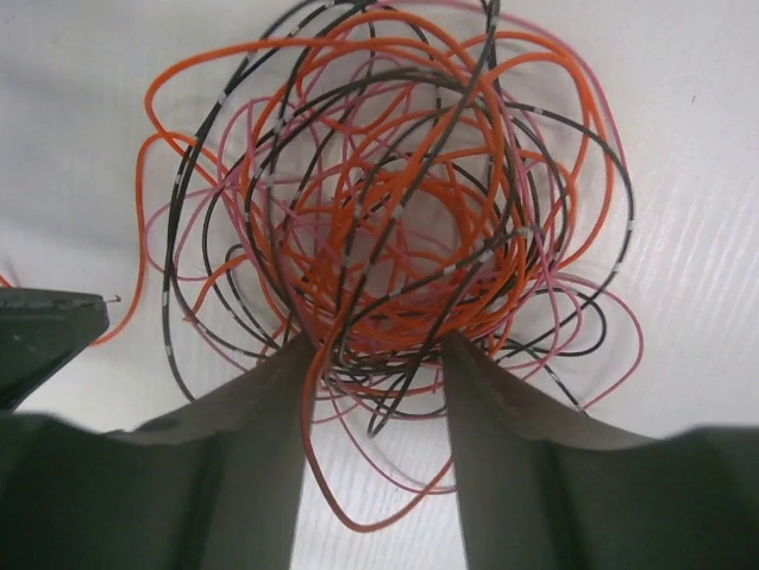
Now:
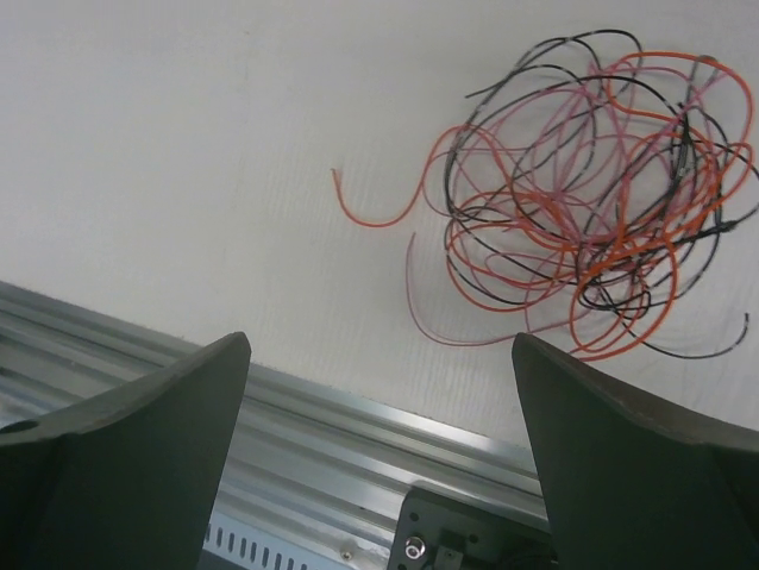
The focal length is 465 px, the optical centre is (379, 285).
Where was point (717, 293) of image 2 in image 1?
out of view
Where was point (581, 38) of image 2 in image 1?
out of view
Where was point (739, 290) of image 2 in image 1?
out of view
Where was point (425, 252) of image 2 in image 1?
hidden
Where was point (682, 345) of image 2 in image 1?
out of view
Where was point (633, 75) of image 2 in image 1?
out of view
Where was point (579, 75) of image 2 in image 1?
out of view
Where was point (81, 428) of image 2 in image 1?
on the gripper
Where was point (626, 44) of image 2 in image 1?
out of view
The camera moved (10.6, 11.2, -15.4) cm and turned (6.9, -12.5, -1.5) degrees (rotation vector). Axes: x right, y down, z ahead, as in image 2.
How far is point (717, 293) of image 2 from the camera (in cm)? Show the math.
Same point in image 1: out of view, so can't triangulate
Depth by eye: about 25.9 cm
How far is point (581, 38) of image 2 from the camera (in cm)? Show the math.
Same point in image 1: out of view, so can't triangulate
Depth by eye: about 26.1 cm
